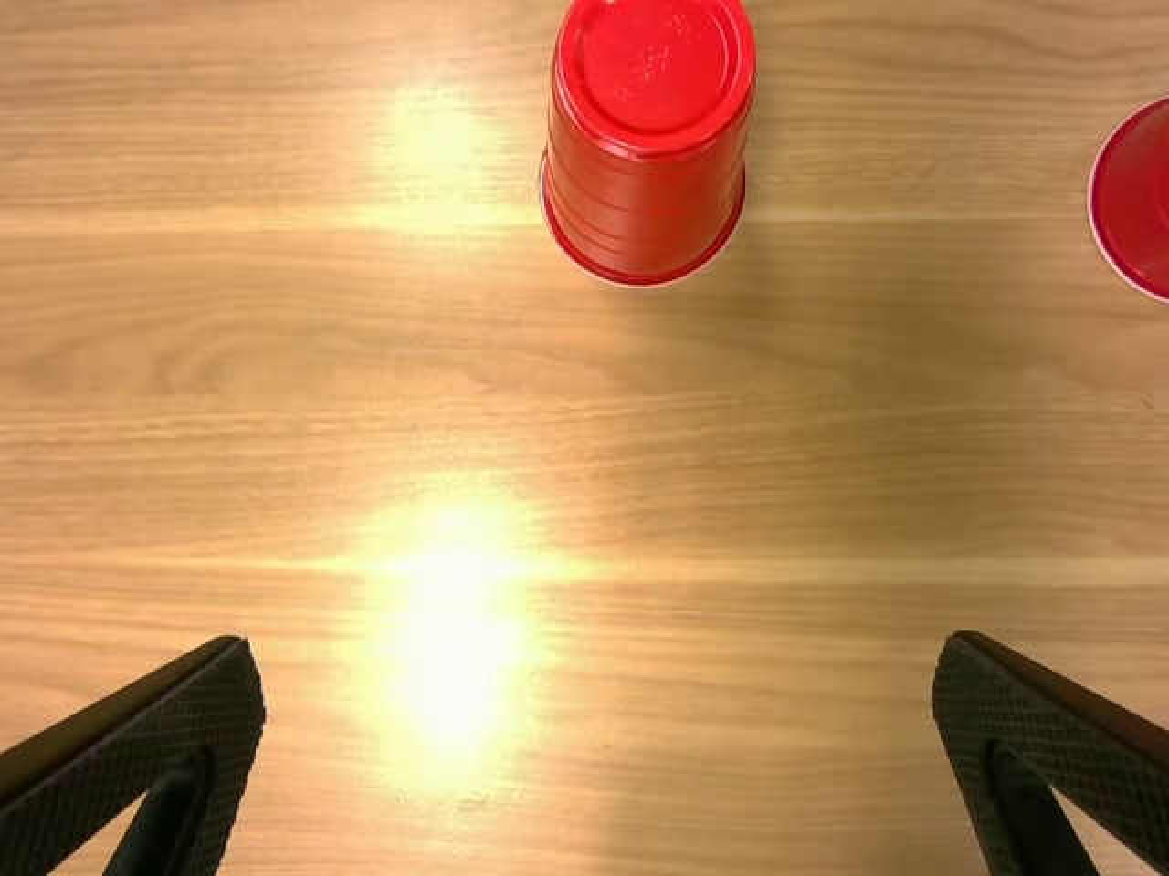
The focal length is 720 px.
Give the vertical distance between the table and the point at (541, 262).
0 millimeters
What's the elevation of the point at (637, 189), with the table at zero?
89 millimeters
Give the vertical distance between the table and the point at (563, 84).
111 millimeters
